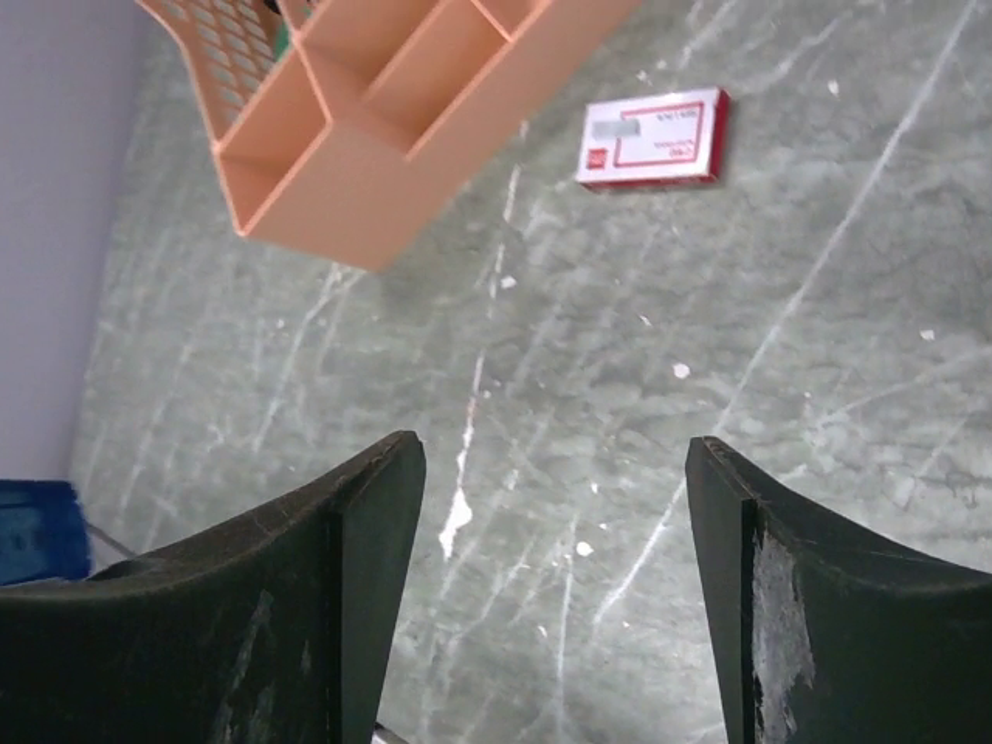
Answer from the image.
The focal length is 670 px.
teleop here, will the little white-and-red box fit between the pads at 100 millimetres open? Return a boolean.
True
